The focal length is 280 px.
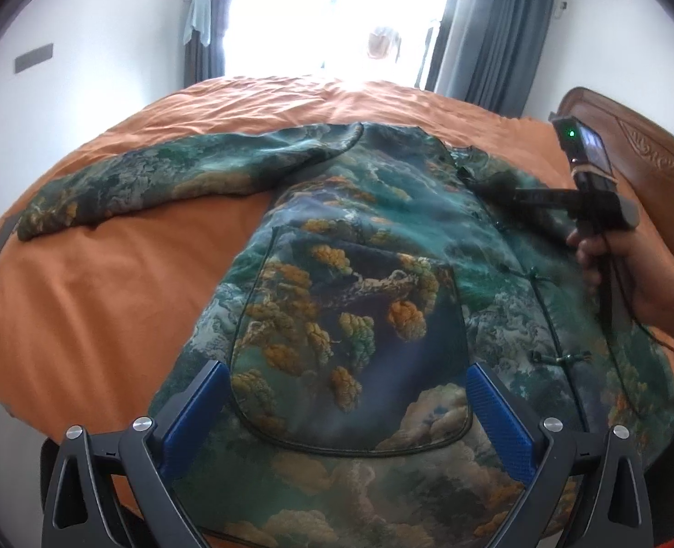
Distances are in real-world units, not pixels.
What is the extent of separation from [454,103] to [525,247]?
1513 millimetres

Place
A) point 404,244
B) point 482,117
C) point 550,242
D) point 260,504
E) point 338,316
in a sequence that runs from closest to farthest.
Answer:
point 260,504
point 338,316
point 404,244
point 550,242
point 482,117

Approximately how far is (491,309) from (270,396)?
0.147m

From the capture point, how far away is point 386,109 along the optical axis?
0.712 m

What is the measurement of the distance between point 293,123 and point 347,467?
535 millimetres

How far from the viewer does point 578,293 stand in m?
0.201

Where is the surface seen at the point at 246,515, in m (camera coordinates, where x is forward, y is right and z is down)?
(0.083, -0.040, 0.102)

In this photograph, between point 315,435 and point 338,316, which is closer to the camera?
point 315,435

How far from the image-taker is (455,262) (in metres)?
0.200

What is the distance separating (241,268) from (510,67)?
122.57 inches

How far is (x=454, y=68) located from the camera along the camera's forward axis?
1.945 metres

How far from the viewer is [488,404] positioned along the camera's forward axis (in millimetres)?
82

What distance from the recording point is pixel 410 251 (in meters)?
0.195

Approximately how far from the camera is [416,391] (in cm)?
13.1

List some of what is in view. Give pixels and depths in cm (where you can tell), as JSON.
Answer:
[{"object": "headboard", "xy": [645, 154]}, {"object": "jacket", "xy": [370, 273], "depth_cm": 17.4}]

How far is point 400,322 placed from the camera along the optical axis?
15.6 cm

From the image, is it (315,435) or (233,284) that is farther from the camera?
(233,284)

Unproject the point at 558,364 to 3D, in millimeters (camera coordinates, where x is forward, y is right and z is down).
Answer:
(145, 153, 62)
